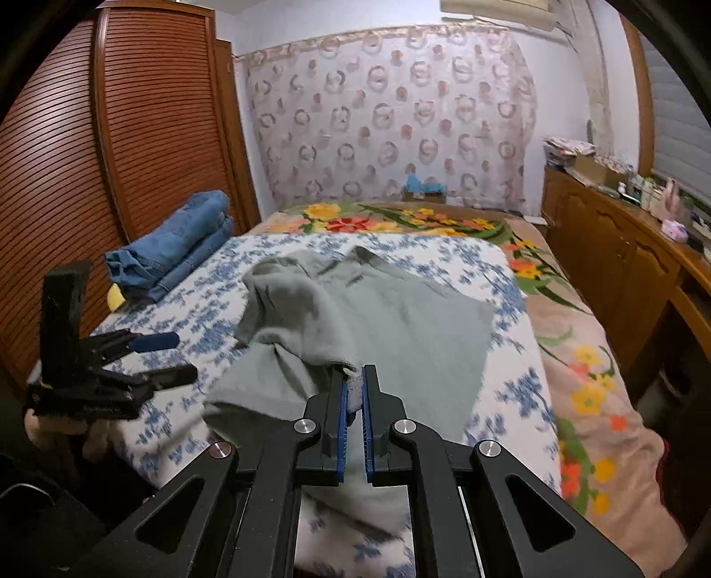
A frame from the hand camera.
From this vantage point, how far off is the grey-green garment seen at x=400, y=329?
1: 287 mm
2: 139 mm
1
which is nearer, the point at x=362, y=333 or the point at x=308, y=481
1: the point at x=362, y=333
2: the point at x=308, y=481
2
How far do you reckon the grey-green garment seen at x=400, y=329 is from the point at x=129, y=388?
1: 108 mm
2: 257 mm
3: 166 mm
2
